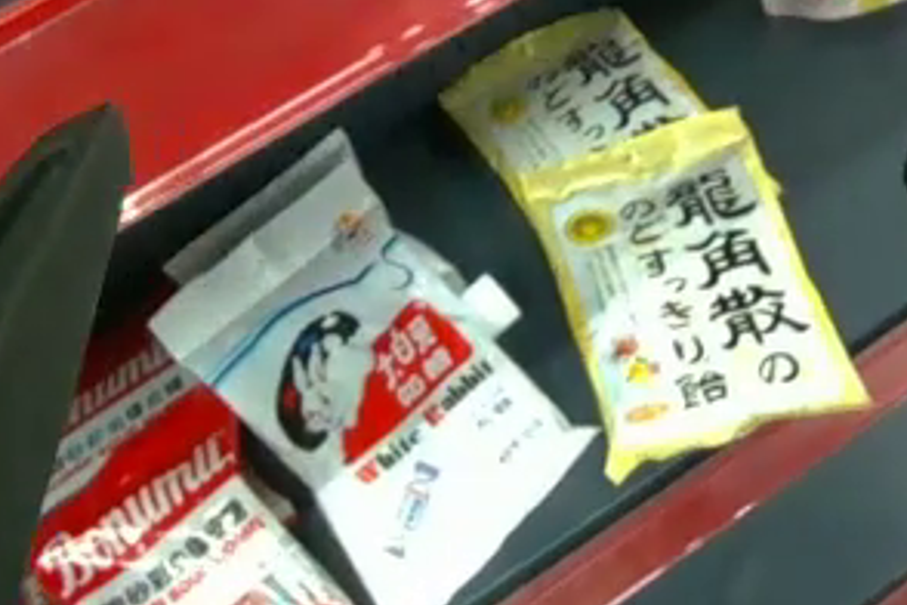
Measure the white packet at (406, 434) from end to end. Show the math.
Physical size ≈ 20.6 cm
Edges: (241, 245), (501, 543)
Size in the image = √((501 − 241)² + (543 − 245)²) = 395 px
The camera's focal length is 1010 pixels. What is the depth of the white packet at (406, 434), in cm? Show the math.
Depth = focal length × physical size / size in the image = 1010 × 20.6 / 395 = 52.7 cm
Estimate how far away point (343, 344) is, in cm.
52.3
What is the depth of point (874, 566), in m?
0.815
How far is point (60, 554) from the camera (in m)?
0.498
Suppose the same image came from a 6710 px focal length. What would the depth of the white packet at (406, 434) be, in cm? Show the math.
Depth = focal length × physical size / size in the image = 6710 × 20.6 / 395 = 349.9 cm
